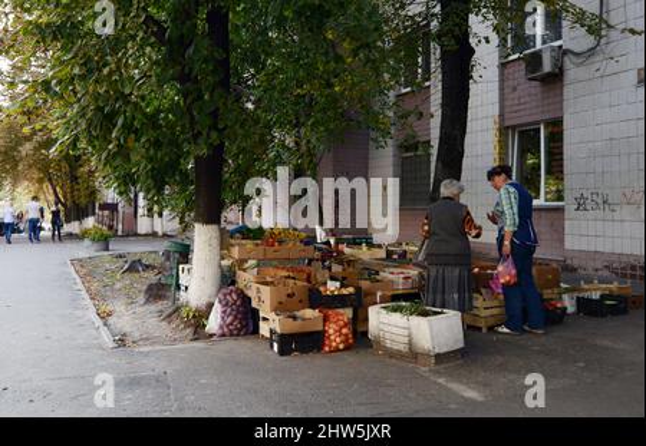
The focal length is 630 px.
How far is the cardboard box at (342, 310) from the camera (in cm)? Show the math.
Opposite edges: (328, 309), (352, 321)
Actual size ≈ 30.2 cm
Size in pixels = √((352 − 328)² + (321 − 309)²) = 27 px
Distance = focal length × actual size / size in pixels = 630 × 30.2 / 27 = 704.7 cm
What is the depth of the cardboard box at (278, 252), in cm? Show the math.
Opposite edges: (264, 252), (290, 252)
Actual size ≈ 36.1 cm
Size in pixels = 290 − 264 = 26 px
Distance = focal length × actual size / size in pixels = 630 × 36.1 / 26 = 874.7 cm
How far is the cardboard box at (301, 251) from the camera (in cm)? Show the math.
Opposite edges: (289, 252), (314, 251)
Actual size ≈ 36.2 cm
Size in pixels = √((314 − 289)² + (252 − 251)²) = 25 px
Distance = focal length × actual size / size in pixels = 630 × 36.2 / 25 = 912.2 cm
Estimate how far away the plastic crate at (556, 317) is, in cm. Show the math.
Opposite edges: (544, 316), (565, 316)
Actual size ≈ 25.1 cm
Size in pixels = 565 − 544 = 21 px
Distance = focal length × actual size / size in pixels = 630 × 25.1 / 21 = 753.0 cm
